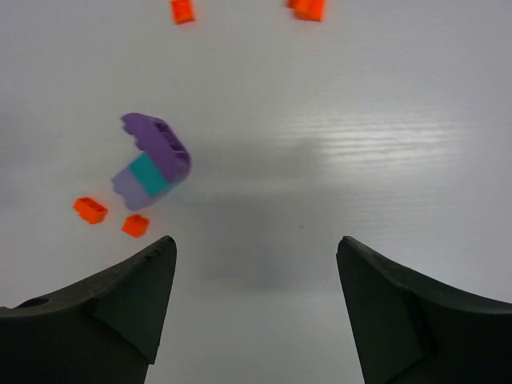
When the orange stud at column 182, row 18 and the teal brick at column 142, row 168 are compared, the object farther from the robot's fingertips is the orange stud.
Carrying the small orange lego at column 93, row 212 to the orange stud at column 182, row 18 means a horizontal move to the right in the frame.
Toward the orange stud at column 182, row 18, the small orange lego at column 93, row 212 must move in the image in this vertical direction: up.
